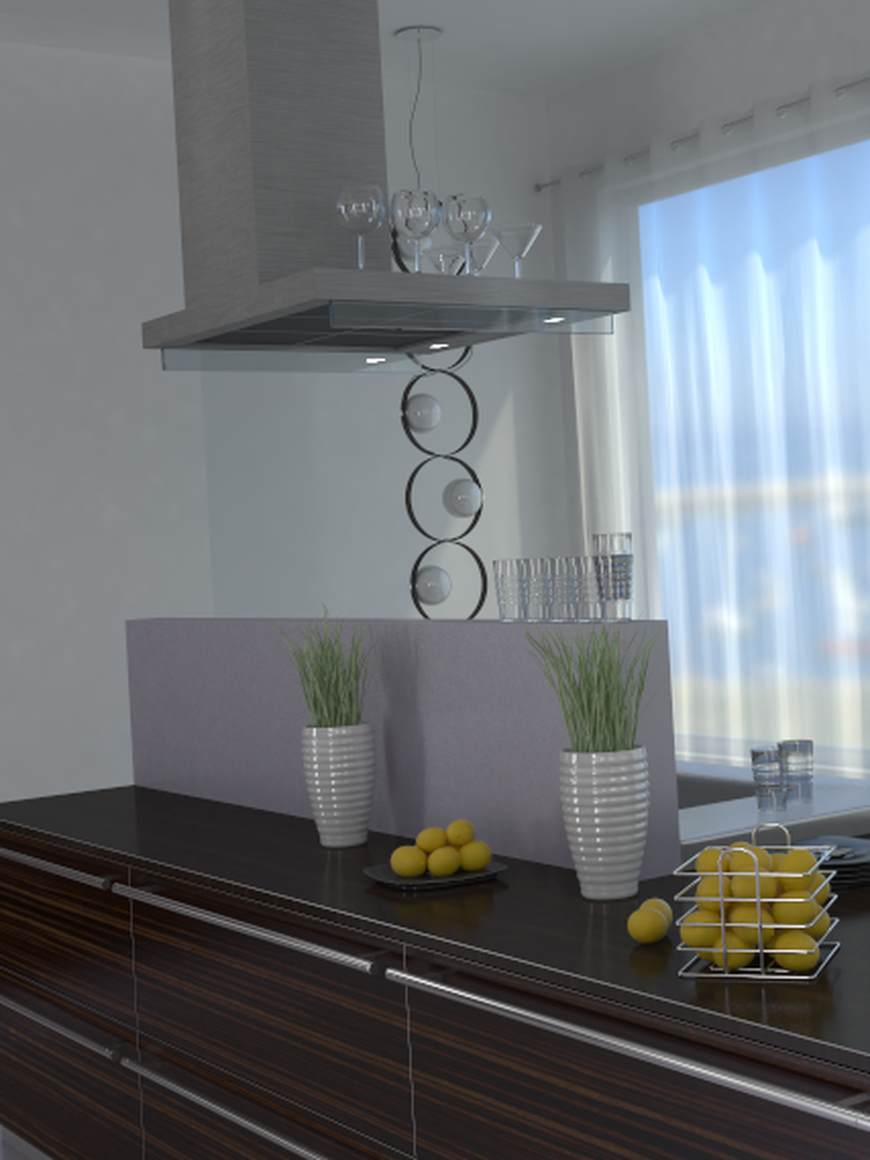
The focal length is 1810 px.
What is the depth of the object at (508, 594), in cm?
349.5
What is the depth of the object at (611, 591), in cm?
323.6
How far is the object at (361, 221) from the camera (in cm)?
433.4
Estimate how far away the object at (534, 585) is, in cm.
343.0
